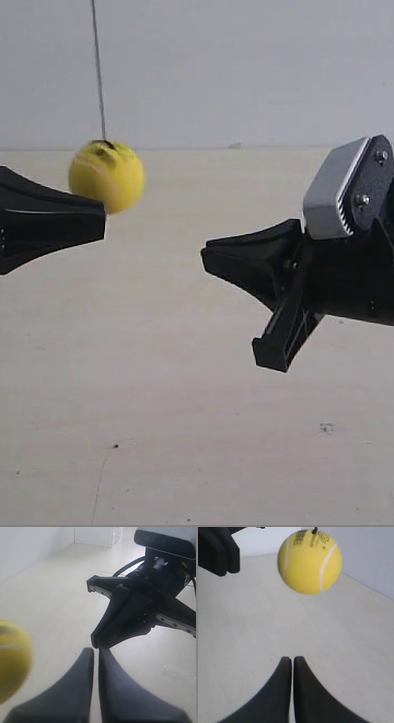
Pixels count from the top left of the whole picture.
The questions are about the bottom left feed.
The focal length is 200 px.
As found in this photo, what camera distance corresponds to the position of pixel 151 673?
0.40 m

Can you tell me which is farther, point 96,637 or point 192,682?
point 192,682

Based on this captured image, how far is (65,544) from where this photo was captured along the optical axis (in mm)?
1071

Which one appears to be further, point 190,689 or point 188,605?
point 188,605

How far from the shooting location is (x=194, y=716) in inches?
13.25

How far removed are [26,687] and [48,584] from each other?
426 millimetres

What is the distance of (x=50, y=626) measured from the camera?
51.2 cm

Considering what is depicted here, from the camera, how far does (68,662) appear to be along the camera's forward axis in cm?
41.6

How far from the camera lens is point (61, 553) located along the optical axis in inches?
39.56

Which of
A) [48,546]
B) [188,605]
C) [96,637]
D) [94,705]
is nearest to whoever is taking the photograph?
[96,637]

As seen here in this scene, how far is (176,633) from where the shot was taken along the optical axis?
0.51 meters

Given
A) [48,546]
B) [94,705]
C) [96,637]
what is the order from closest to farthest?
[96,637] → [94,705] → [48,546]

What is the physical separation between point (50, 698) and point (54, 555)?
3.279ft

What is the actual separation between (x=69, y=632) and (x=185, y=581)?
312 millimetres

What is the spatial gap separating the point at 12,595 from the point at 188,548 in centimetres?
56.3

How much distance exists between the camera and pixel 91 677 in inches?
3.59

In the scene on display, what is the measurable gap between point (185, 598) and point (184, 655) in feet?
0.93

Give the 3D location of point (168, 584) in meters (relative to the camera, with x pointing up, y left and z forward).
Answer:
(0.046, -0.081, 0.229)

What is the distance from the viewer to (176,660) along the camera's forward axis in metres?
0.44

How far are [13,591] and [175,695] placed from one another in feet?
1.80

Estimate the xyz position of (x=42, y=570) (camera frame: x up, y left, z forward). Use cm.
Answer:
(22.0, 22.4, 80.5)

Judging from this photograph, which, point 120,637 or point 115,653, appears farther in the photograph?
point 115,653

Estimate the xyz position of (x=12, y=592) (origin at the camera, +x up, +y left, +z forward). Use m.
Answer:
(0.105, 0.273, 0.643)
